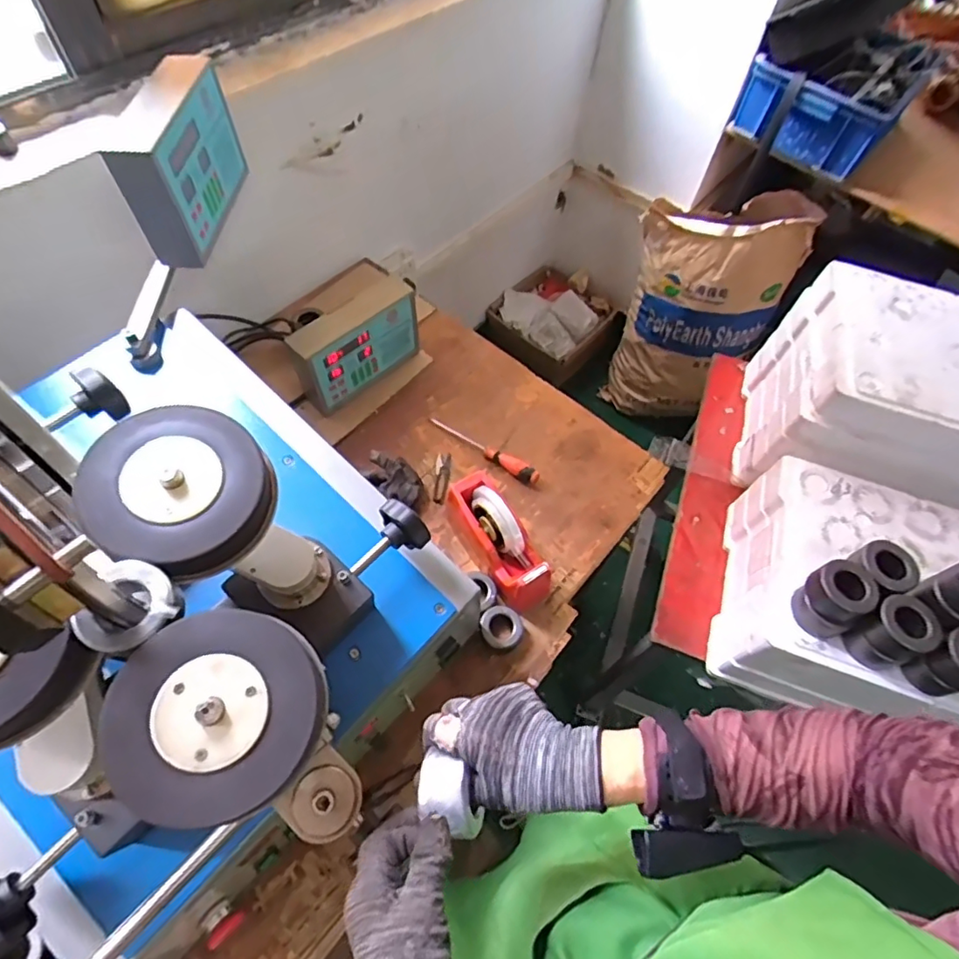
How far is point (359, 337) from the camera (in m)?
0.939
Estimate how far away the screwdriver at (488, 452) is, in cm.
96.4
